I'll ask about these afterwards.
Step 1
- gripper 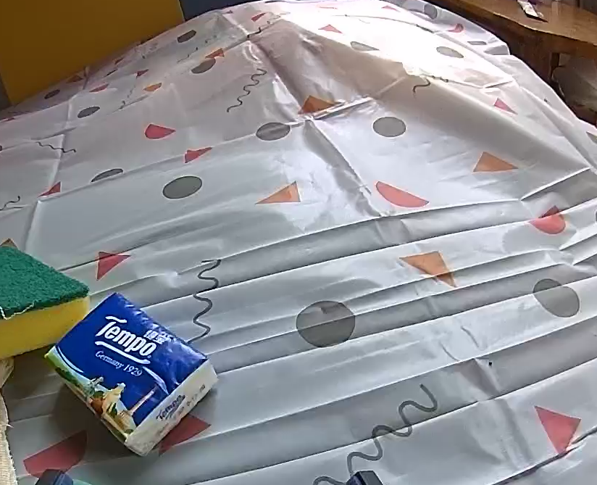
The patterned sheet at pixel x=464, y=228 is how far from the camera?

27.8 cm from the camera.

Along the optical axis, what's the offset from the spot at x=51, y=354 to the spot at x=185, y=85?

28.3 cm more distance.

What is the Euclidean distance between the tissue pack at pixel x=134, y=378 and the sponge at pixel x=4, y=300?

About 8.5 cm, straight-line.

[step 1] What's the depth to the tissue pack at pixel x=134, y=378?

The depth is 18.0 cm.

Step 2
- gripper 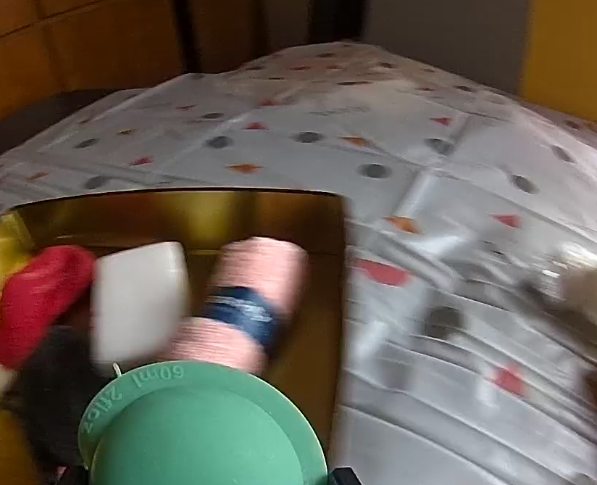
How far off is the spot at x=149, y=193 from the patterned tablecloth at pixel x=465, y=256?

24.2 cm

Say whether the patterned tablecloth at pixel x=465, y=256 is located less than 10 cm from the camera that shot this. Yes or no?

No

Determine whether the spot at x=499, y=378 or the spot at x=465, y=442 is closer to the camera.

The nearer one is the spot at x=465, y=442.

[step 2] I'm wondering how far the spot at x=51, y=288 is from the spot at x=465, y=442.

My estimate is 28.3 cm.

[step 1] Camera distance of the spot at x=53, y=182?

About 39.9 cm from the camera.

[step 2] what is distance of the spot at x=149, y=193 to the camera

Depth: 31.3 cm.

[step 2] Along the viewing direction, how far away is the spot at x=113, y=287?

Looks like 26.8 cm.

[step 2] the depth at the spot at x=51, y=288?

The depth is 27.8 cm.

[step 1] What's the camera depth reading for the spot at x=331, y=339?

Roughly 22.0 cm from the viewpoint.

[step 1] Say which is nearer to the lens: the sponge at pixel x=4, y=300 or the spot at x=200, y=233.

The sponge at pixel x=4, y=300, it seems.

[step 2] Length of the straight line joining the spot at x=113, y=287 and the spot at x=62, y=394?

About 8.9 cm, straight-line.

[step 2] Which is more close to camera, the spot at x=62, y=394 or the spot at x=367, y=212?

It looks like the spot at x=62, y=394 is nearer.

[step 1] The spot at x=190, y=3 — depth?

It's roughly 73.4 cm from the lens.

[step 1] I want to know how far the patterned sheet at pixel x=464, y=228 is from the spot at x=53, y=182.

That's roughly 37.2 cm.

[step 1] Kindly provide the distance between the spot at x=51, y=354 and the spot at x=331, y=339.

Just about 14.2 cm.

